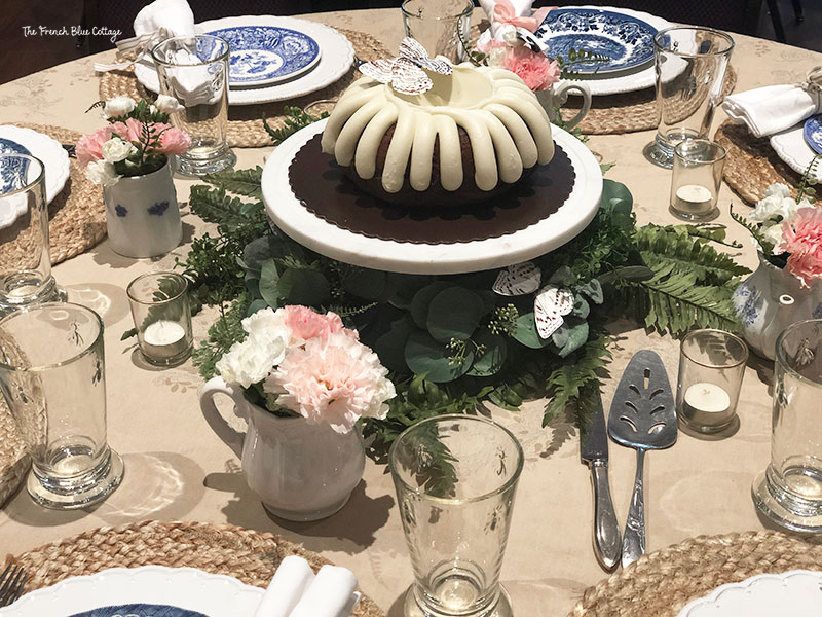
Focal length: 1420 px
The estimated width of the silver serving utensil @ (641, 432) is 0.06 meters.
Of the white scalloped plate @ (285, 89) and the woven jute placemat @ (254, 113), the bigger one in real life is the woven jute placemat.
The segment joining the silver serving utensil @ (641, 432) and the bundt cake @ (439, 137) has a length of 0.33 meters.
